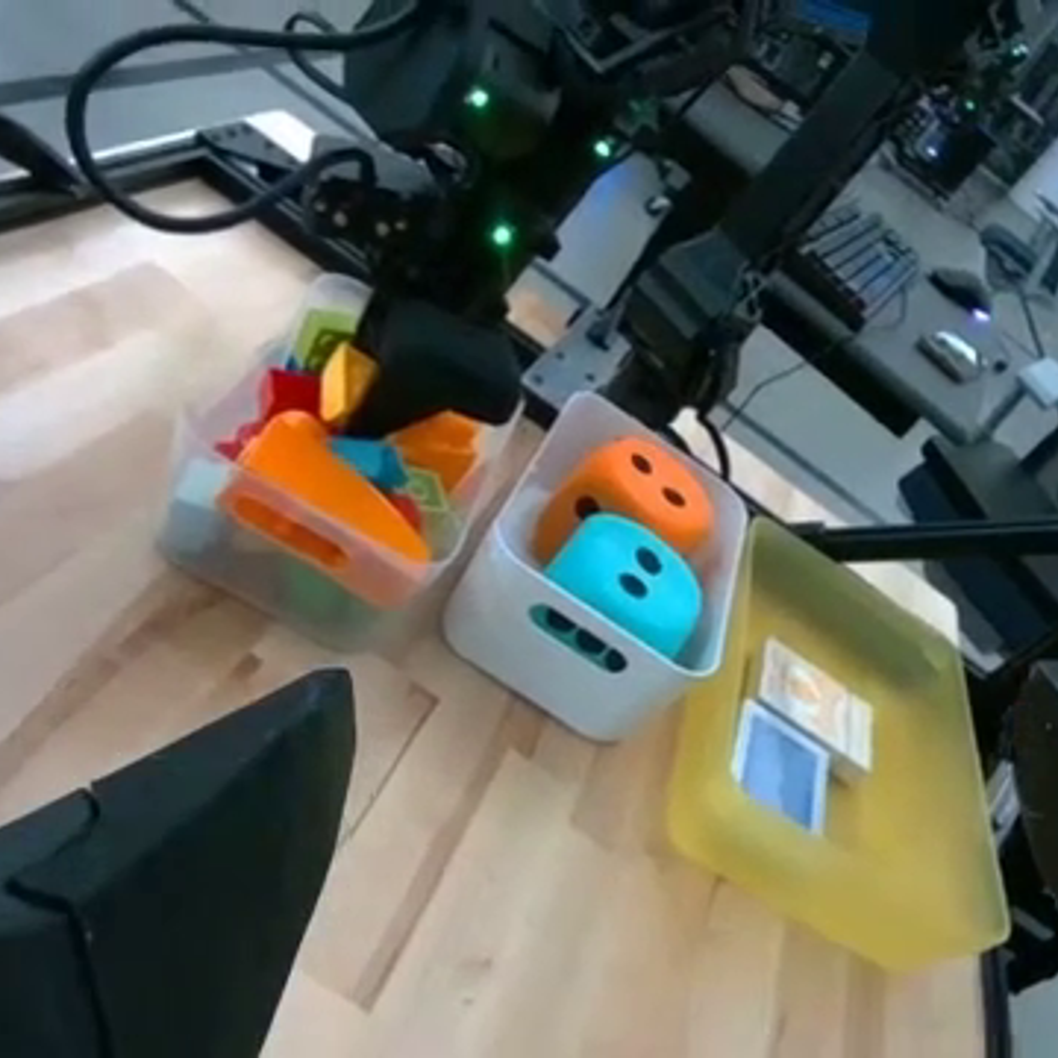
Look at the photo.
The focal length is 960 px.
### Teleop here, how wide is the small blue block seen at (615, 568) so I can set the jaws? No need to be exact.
8cm

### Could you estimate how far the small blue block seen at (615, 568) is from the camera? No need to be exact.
50cm

